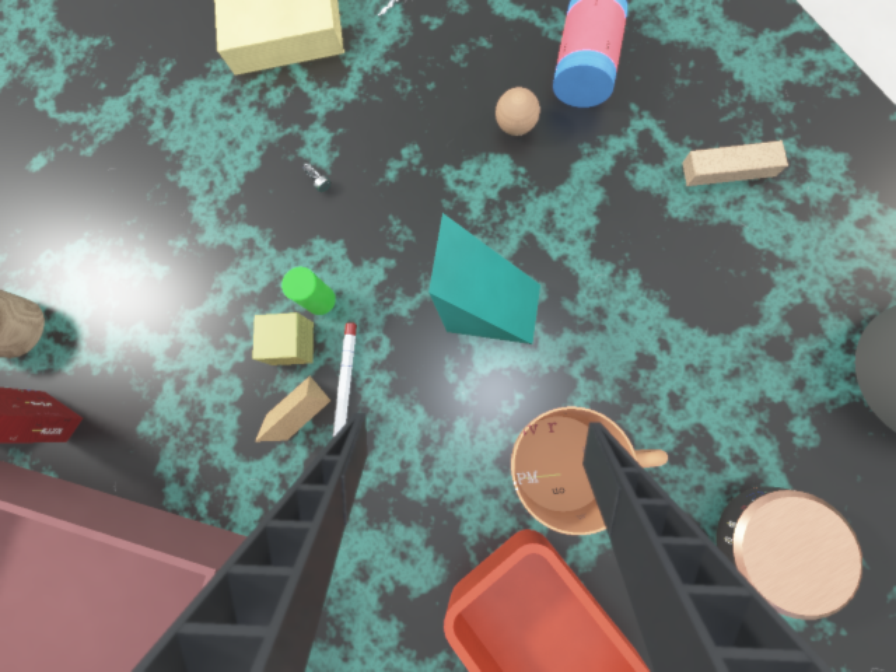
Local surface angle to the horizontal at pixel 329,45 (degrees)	90 deg
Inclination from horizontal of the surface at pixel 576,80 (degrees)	90 deg
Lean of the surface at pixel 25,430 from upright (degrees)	0 deg
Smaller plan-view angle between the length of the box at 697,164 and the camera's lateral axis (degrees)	4 deg
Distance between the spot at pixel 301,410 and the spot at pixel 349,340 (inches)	3 inches
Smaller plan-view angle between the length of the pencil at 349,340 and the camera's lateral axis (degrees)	86 deg
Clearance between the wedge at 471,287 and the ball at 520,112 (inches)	5 inches
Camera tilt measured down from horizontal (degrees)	77 deg
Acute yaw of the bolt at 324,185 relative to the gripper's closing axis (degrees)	45 deg
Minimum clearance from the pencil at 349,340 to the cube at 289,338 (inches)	1 inch
